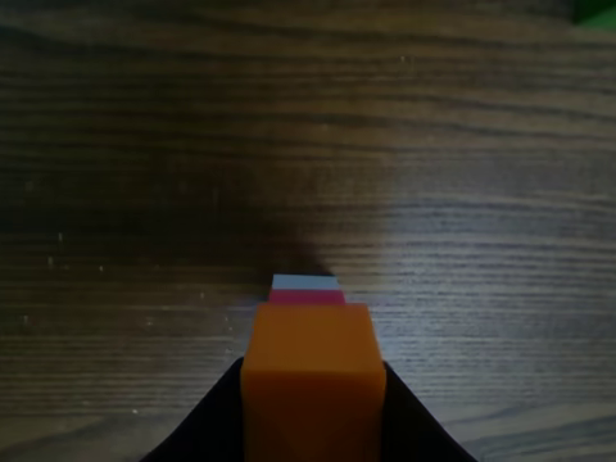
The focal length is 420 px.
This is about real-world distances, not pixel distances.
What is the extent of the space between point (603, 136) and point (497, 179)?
0.150 ft

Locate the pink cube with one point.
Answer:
(306, 298)

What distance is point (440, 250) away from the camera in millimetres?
171

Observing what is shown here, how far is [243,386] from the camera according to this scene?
81mm

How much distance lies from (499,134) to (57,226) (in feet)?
0.591

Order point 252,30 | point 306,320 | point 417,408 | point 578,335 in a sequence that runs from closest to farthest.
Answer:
point 417,408
point 306,320
point 252,30
point 578,335

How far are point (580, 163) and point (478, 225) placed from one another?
48 millimetres

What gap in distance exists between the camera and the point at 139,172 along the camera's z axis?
0.534 feet

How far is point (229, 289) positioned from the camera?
172mm

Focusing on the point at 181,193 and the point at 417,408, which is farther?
the point at 181,193

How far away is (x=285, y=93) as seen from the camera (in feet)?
0.521

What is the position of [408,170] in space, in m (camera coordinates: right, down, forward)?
(0.040, -0.024, 0.165)

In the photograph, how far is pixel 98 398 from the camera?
17.9cm

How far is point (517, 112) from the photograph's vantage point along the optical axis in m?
0.163

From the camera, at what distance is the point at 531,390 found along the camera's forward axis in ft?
0.603

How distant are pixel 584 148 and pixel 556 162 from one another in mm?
12

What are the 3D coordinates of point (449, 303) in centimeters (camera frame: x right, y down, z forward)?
(6.0, 3.1, 17.5)

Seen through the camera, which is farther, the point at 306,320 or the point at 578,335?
the point at 578,335
